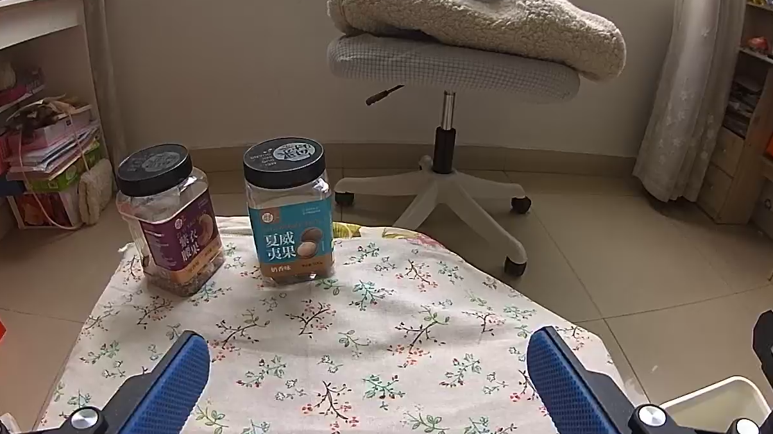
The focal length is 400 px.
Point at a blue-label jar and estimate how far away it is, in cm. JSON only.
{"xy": [290, 211], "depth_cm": 42.3}
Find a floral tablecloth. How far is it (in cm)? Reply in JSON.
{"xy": [351, 378], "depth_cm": 37.0}
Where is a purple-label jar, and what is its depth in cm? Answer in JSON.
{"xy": [175, 221], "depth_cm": 40.4}
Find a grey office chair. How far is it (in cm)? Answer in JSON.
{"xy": [451, 70], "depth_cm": 61.7}
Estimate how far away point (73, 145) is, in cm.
95.4
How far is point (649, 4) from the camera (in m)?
1.038
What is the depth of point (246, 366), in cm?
37.4
